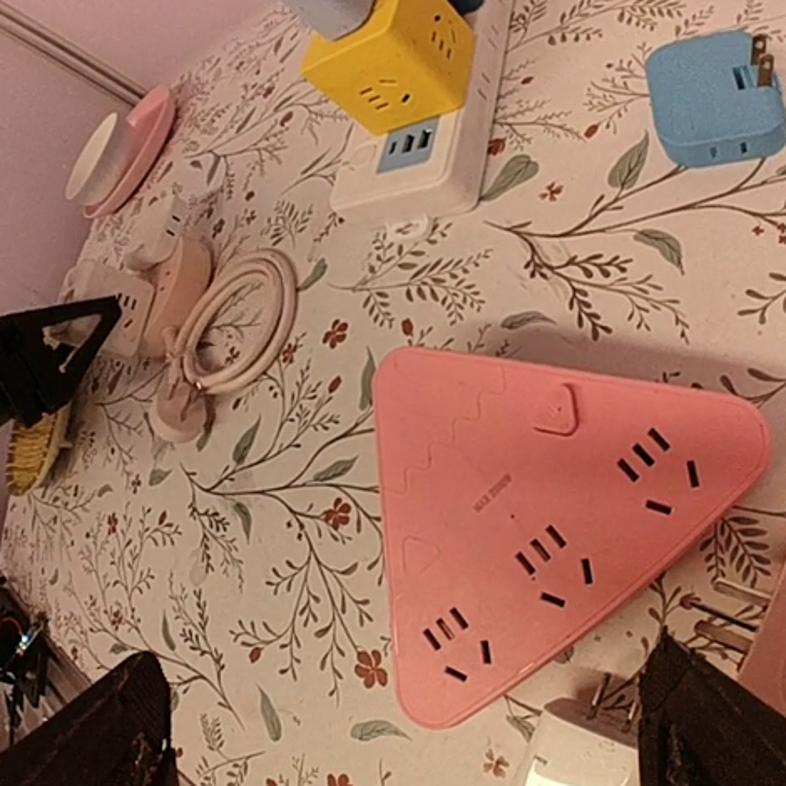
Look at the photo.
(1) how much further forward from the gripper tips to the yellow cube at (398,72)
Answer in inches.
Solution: About 8.2 in, forward only.
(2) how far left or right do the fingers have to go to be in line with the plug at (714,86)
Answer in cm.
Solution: 12.9 cm to the right.
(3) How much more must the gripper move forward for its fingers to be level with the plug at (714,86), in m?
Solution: Roughly 0.158 m ahead of the tips.
